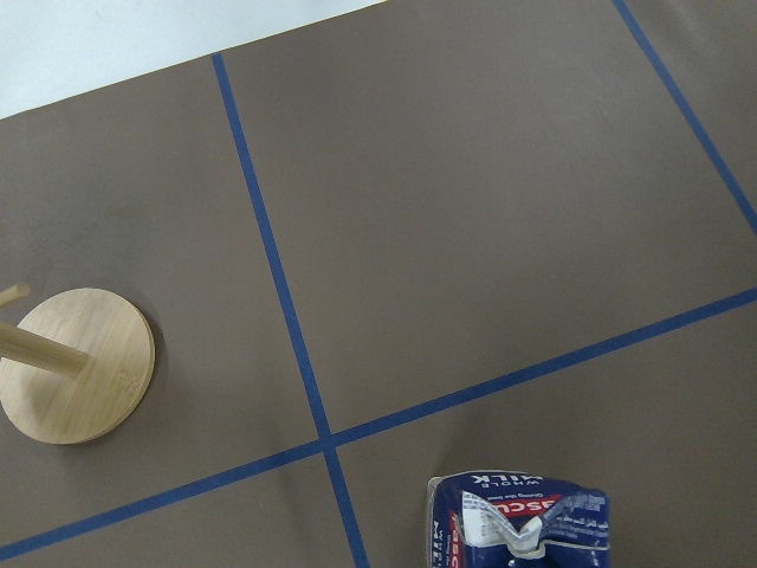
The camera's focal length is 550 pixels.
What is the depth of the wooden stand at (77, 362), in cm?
45.5
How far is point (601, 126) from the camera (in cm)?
50.7
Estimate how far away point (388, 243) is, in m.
0.482
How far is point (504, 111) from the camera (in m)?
0.518
